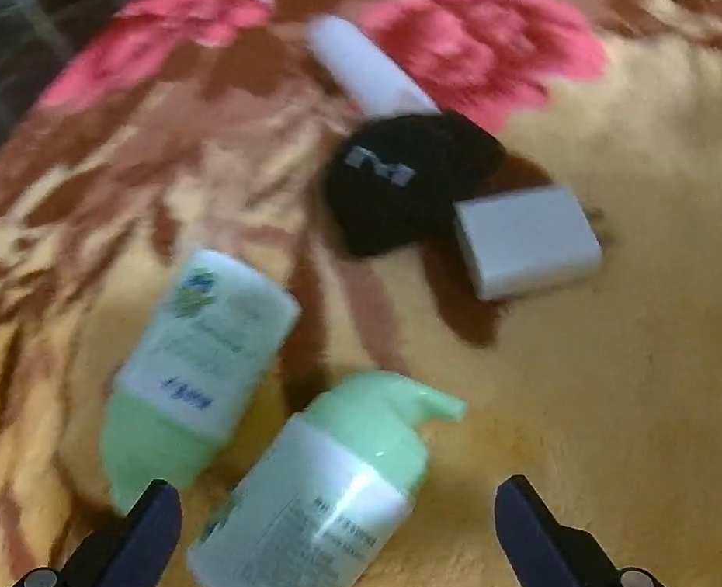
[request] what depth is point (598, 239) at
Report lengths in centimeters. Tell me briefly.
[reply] Roughly 19.2 centimetres from the viewpoint.
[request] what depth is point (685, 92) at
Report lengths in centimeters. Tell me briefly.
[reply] Roughly 22.2 centimetres from the viewpoint.
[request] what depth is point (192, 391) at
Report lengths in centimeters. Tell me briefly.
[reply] Roughly 14.2 centimetres from the viewpoint.
